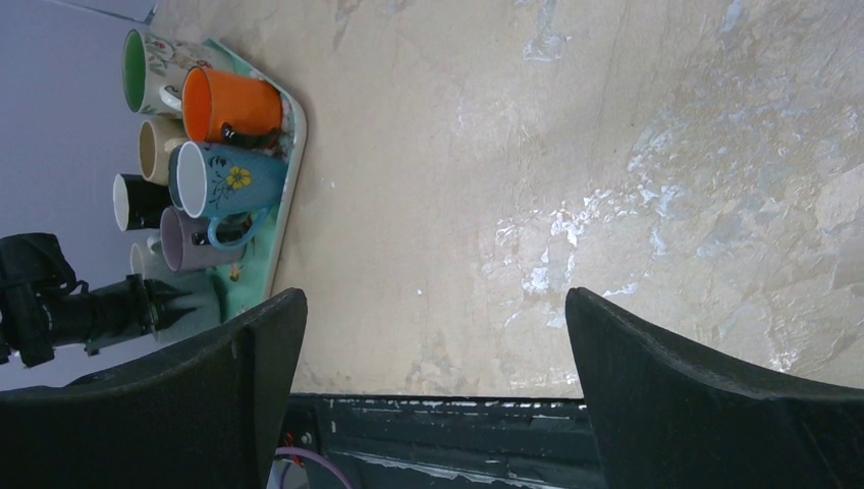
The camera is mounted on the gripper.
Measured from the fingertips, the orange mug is 0.436 metres away.
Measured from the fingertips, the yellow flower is 0.399 metres away.
